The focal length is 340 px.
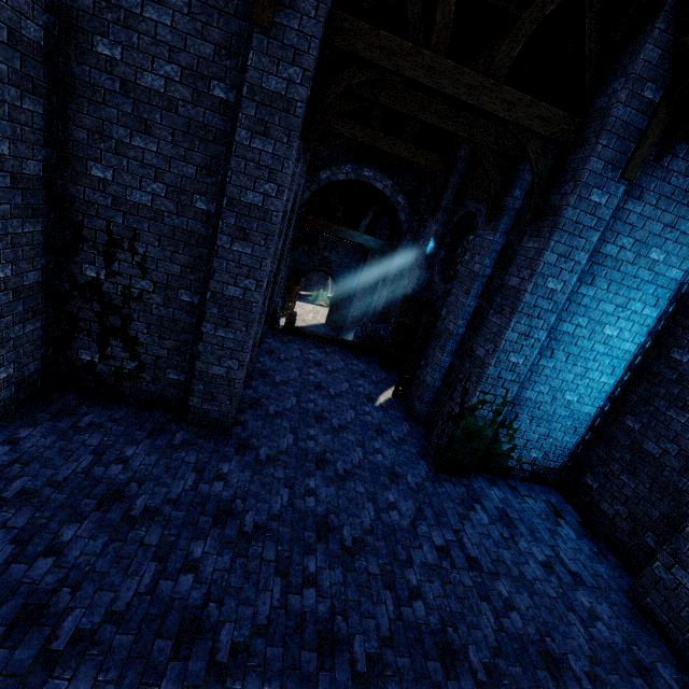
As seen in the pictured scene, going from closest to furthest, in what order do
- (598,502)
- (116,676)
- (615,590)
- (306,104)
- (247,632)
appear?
(116,676) < (247,632) < (306,104) < (615,590) < (598,502)

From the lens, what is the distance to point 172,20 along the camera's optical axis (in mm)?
4574

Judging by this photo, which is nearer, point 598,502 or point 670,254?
point 670,254

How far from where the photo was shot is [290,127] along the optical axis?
4.89m

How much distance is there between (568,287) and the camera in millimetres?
6156

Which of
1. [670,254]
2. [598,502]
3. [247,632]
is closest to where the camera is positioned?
[247,632]

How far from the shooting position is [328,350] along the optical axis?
1220cm

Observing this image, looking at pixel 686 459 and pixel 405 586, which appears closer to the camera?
pixel 405 586

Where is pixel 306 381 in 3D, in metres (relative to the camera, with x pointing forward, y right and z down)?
(9.52, -1.06, 1.03)

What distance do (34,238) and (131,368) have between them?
245cm

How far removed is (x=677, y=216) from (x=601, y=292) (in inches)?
67.4

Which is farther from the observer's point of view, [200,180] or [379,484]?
[379,484]

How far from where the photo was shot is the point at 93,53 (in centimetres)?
462

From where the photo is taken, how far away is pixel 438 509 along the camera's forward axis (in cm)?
645

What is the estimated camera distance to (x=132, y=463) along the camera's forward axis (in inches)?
209

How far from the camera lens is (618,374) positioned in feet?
23.9

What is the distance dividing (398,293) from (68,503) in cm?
1204

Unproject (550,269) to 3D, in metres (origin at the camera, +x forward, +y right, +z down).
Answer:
(6.00, 3.59, -1.30)

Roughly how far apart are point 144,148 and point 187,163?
2.01ft

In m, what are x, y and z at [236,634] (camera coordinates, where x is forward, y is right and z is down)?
(3.71, -1.16, 3.12)

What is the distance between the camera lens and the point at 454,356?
335 inches

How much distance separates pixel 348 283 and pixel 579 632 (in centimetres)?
2007

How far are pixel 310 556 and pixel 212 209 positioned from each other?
17.6 feet
